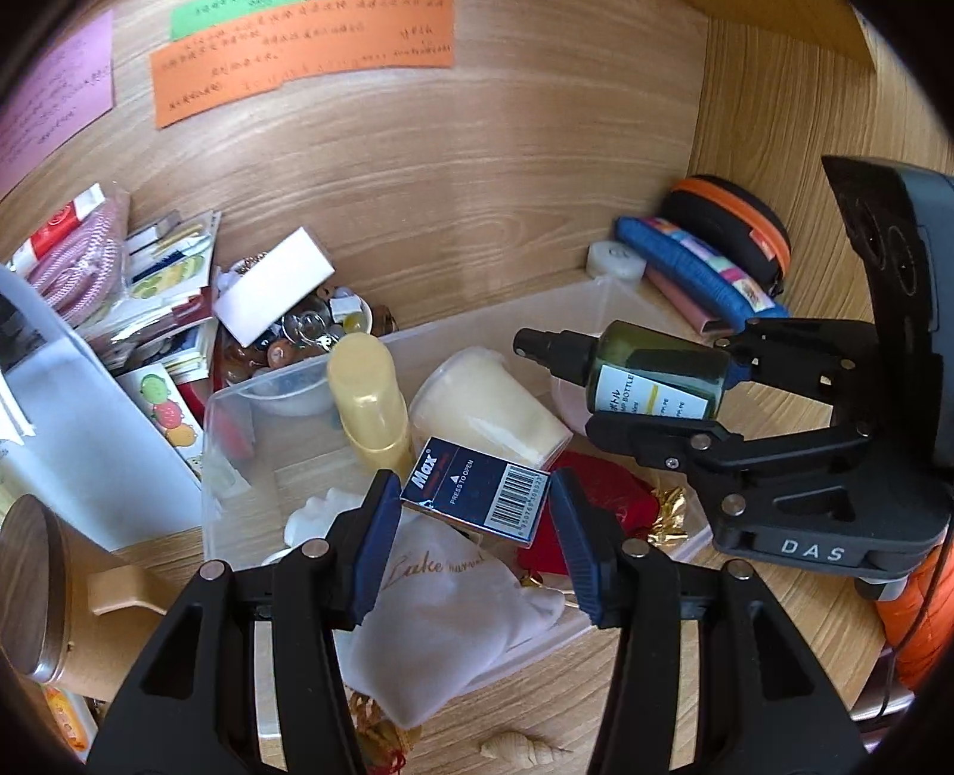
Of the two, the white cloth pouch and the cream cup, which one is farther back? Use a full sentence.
Out of the white cloth pouch and the cream cup, the one further from the camera is the cream cup.
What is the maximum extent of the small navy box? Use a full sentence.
At its longest, the small navy box measures roughly 46 millimeters.
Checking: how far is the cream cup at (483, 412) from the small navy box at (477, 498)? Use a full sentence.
Measured point to point, the cream cup and the small navy box are 57 millimeters apart.
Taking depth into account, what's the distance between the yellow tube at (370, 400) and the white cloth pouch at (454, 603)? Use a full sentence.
As the crow flies, the yellow tube to the white cloth pouch is 71 millimeters.
